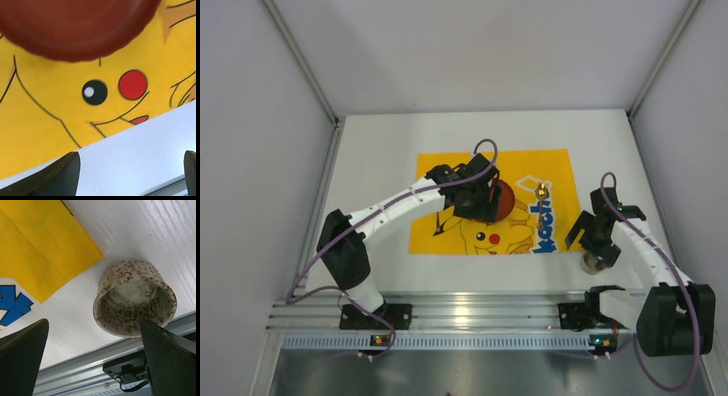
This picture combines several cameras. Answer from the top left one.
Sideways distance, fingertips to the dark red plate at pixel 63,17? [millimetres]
Should be 65 millimetres to the left.
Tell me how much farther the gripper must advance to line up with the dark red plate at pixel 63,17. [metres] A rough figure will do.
Estimated 0.14 metres.
